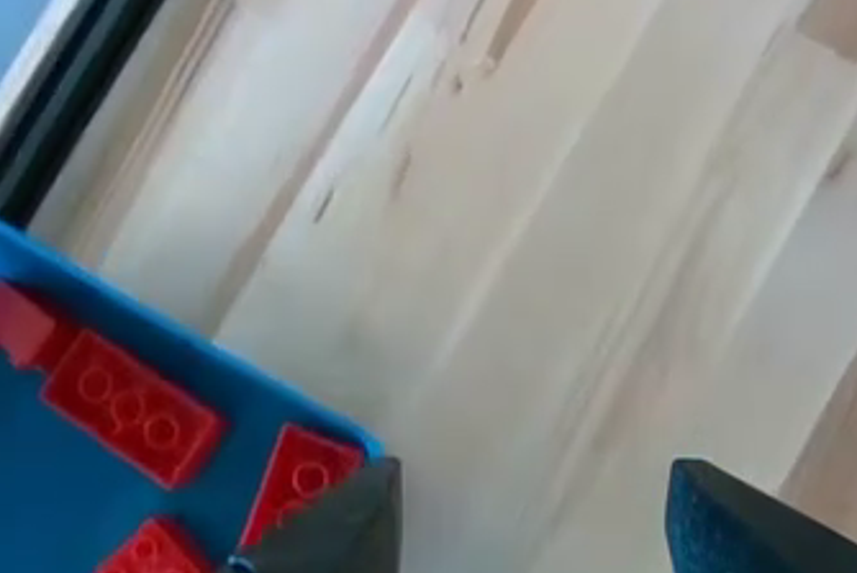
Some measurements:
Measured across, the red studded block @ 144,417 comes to 33 millimetres.
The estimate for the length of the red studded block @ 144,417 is 68 millimetres.
